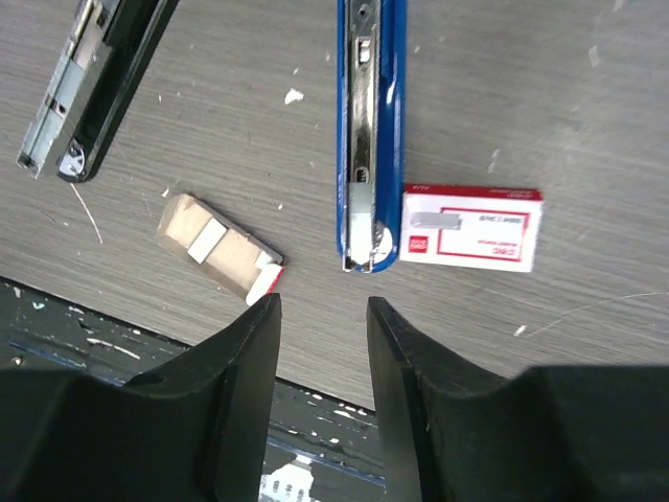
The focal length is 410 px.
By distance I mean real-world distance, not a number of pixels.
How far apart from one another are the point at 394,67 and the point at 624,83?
0.102 metres

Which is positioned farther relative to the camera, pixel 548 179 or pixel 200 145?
pixel 200 145

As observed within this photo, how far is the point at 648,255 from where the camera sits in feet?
0.675

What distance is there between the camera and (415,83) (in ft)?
0.667

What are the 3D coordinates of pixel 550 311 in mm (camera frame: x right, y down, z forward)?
(125, 31, 230)

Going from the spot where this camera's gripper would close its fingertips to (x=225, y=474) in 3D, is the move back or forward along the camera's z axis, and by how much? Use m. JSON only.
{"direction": "back", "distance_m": 0.078}

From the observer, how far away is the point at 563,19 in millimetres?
179

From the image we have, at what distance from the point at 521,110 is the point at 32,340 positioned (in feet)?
1.351

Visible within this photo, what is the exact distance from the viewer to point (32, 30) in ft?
0.804

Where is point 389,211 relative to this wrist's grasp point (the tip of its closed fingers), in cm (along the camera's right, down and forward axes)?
(3.4, -4.1, 7.0)

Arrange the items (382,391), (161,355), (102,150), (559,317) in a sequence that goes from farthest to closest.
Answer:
1. (161,355)
2. (102,150)
3. (559,317)
4. (382,391)

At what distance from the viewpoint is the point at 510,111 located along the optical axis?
0.197 m

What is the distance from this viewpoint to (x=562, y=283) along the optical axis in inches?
8.75

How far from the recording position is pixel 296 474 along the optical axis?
0.331 meters

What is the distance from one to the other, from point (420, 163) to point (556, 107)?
0.068 meters

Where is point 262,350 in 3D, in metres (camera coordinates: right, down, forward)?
(-0.018, 0.025, 0.109)

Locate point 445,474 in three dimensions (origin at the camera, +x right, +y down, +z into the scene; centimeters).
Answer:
(1.7, 3.2, 6.0)

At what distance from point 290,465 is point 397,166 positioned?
0.835 ft

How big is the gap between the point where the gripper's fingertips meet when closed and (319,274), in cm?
11.0

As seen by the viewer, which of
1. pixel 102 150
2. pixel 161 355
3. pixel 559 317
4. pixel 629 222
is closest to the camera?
pixel 629 222

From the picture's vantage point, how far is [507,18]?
18.4 centimetres

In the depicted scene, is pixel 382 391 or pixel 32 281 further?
pixel 32 281

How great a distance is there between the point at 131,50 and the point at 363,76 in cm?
13.5

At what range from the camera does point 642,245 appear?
20.5 cm

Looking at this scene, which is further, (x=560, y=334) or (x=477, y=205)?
(x=560, y=334)

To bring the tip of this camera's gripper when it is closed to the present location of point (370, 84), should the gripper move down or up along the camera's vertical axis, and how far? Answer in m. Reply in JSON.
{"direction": "up", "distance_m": 0.094}

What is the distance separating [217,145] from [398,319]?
0.572 ft
